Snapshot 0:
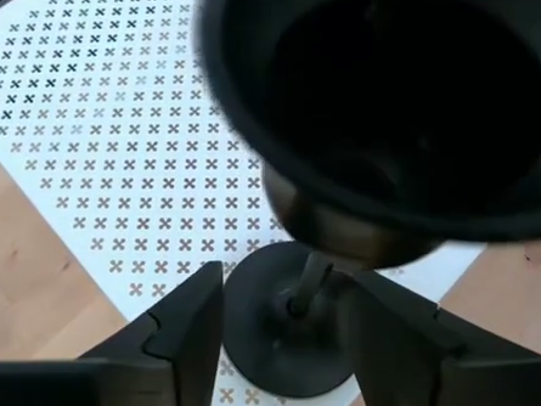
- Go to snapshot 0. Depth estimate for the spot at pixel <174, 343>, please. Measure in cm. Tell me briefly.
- 6.2 cm, roughly.
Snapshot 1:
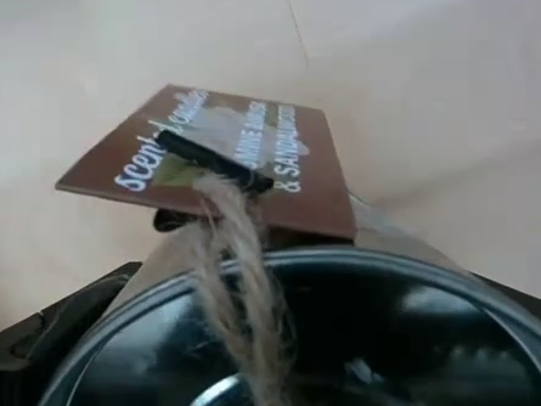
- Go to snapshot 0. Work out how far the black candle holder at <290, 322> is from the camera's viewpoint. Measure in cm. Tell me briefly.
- Roughly 16.6 cm from the viewpoint.
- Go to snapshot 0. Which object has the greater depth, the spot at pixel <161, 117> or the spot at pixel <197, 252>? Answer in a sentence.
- The spot at pixel <161, 117> is more distant.
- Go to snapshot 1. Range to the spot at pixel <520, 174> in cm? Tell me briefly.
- 12.7 cm.
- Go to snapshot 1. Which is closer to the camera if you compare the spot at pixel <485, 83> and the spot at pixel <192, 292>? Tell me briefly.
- The spot at pixel <192, 292>, I think.
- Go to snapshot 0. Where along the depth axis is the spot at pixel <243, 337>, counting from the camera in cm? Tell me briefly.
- Looks like 16.9 cm.
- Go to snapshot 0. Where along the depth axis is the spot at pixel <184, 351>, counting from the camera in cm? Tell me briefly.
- About 6.3 cm from the camera.
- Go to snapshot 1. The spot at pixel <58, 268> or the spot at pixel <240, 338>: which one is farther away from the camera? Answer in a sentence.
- That would be the spot at pixel <58, 268>.
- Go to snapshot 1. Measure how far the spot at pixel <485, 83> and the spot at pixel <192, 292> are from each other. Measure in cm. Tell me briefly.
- Straight line: 10.7 cm.
